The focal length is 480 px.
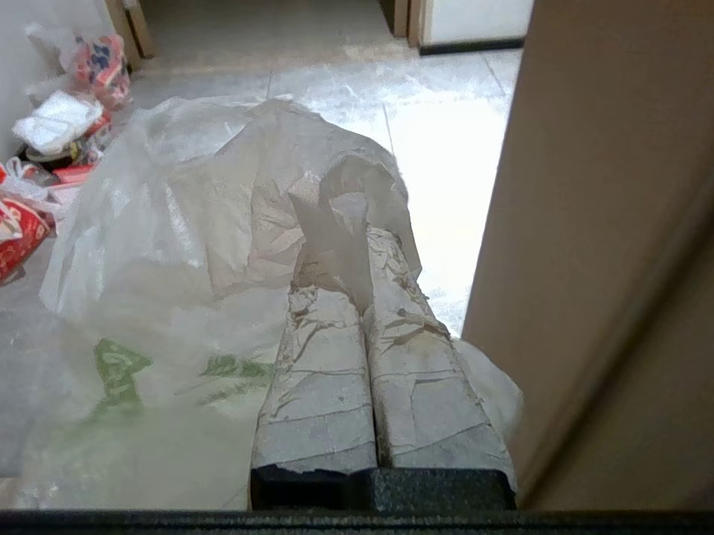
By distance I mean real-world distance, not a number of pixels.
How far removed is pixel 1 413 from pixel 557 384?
1.001m

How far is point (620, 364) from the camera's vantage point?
25.0cm

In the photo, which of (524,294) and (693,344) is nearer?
(693,344)

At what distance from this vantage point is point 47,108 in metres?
1.420

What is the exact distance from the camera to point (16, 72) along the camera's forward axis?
1457 millimetres

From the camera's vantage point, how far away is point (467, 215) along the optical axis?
1.238m

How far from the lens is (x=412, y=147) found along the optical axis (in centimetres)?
146.2

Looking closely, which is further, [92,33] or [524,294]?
[92,33]

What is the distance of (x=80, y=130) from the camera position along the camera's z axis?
1.381 metres

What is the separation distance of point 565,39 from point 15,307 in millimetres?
1213

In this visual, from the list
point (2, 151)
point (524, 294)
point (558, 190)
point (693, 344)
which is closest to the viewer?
point (693, 344)

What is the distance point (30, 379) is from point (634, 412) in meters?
1.052

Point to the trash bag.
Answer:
(184, 238)

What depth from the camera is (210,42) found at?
2.138 metres

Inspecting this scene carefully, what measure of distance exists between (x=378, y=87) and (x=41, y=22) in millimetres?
1219

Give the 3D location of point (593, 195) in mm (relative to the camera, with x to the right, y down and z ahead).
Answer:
(117, -36, 252)

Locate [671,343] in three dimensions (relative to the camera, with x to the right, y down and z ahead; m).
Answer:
(0.132, 0.032, 0.214)

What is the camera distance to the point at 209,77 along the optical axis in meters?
1.876
